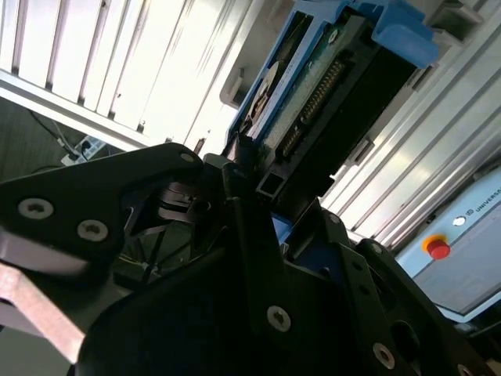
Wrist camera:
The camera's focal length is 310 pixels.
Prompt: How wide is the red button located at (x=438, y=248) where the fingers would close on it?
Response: 3.0 cm

